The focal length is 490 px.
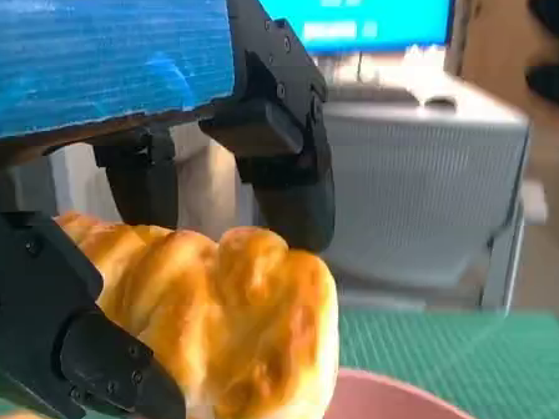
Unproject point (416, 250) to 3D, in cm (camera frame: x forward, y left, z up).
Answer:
(113.6, -30.4, -9.0)

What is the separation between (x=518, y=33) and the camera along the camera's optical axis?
336.7 cm

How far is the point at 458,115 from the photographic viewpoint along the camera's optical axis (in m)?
1.07

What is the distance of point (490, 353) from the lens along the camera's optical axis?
0.47 m

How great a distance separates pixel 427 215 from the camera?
1.09 m

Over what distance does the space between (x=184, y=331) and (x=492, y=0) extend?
393.9 centimetres

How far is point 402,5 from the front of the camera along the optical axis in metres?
1.27

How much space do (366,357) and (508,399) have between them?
0.375 feet

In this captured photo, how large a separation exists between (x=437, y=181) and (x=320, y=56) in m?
0.48

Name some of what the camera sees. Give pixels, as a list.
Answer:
- bread (235, 329)

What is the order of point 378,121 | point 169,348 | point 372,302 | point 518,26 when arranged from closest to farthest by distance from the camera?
point 169,348 → point 378,121 → point 372,302 → point 518,26

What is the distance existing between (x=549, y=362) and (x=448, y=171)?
0.63 metres

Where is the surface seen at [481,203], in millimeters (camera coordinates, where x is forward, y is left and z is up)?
(1070, -421, 13)

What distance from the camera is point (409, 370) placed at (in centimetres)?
44.2

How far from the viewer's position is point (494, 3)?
3453 mm

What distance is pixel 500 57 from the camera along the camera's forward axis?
349.2 centimetres

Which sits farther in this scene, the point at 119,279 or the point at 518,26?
the point at 518,26

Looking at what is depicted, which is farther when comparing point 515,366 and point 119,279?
point 515,366
